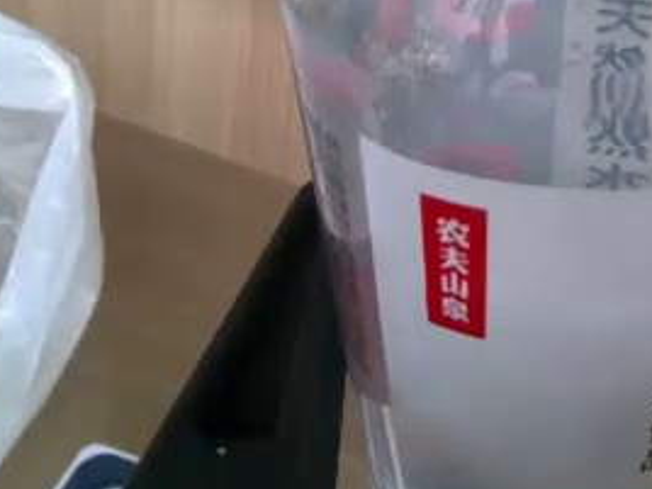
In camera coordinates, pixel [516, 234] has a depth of 70 millimetres.
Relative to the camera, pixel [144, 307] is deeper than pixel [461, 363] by 398 millimetres.
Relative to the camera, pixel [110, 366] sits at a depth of 450 millimetres.
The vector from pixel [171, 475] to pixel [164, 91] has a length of 529 millimetres.
